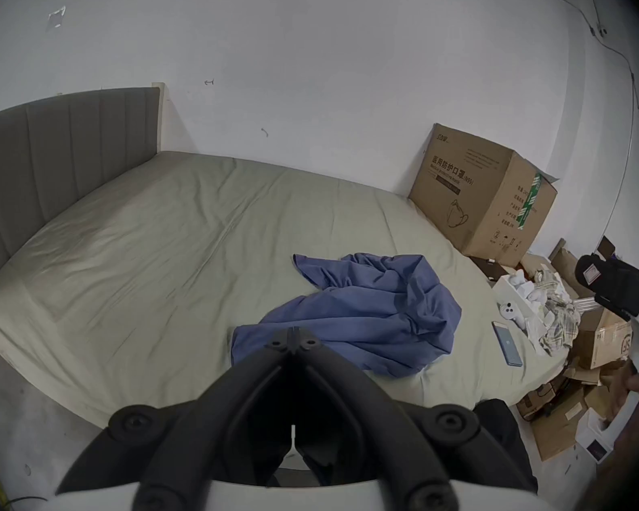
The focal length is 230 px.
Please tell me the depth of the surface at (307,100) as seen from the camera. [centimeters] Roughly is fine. approximately 96 cm
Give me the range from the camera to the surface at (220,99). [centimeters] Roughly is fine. approximately 88 cm
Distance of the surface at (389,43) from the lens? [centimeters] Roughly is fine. approximately 80 cm
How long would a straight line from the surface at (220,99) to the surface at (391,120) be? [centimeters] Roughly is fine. approximately 90 cm
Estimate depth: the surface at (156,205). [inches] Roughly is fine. approximately 21 in
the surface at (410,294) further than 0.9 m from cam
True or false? false
